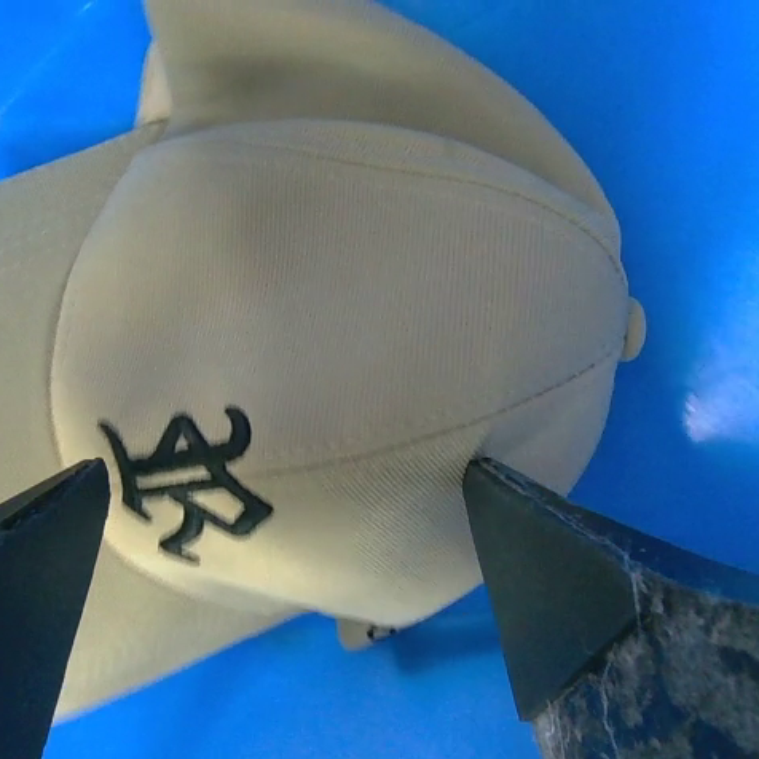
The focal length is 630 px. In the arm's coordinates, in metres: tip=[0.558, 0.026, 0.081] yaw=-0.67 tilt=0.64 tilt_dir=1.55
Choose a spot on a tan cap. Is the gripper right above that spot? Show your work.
Tan cap: at (332, 287)
Where the gripper would land: (286, 467)
Error right in the image ≈ 0.007 m
Error up in the image ≈ 0.043 m
Image right, in the arm's axes = (cos(yaw), sin(yaw)) = (cos(-0.67), sin(-0.67)) = (0.784, -0.621)
Image up, in the arm's axes = (-sin(yaw), cos(yaw)) = (0.621, 0.784)
Move = error right × image right + error up × image up = 0.007 × (0.784, -0.621) + 0.043 × (0.621, 0.784) = (0.032, 0.029) m
New position = tip + move = (0.558, 0.026) + (0.032, 0.029) = (0.590, 0.055) m
Length of the move = √(0.032² + 0.029²) = 0.043 m
Lined up (within 0.02 m)? 0.043 ≥ 0.02, so no
